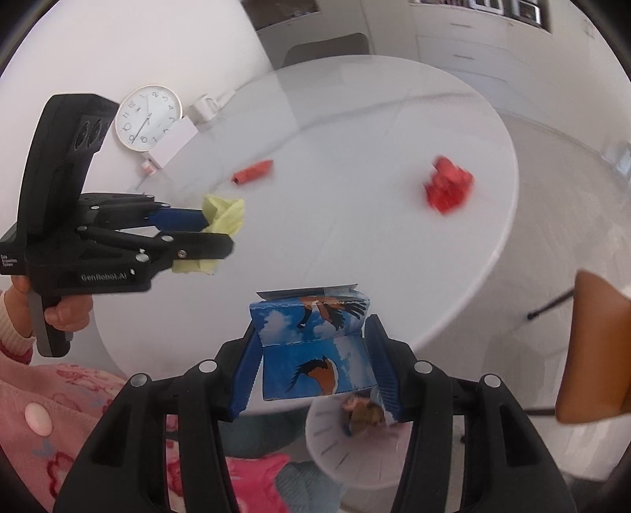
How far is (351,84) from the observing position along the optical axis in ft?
1.816

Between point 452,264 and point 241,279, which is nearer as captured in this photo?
point 452,264

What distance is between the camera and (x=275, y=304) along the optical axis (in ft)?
0.327

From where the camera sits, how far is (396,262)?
0.878ft

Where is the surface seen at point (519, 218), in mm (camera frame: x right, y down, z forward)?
(1115, -231, 953)

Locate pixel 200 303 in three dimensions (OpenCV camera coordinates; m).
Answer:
(-0.168, 0.062, 0.327)

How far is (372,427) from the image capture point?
1.621 ft

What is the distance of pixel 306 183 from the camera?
14.96 inches

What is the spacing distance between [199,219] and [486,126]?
51.3cm

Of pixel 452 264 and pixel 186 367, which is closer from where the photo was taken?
pixel 452 264

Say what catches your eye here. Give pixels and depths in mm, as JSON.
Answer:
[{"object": "crumpled red wrapper", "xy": [448, 185], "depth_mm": 258}, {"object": "round white tabletop", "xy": [355, 118], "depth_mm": 443}, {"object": "flat red packet", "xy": [252, 172], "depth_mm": 421}, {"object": "blue carton", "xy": [312, 347], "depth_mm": 107}]

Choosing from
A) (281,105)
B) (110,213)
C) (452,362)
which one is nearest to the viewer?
(110,213)

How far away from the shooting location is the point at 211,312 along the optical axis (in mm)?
313

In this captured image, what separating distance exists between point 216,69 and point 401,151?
98.0 centimetres

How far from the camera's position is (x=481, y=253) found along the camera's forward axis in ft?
0.775

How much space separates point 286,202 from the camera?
0.371 meters

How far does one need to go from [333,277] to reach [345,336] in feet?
0.565

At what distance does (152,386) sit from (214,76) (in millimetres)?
1185
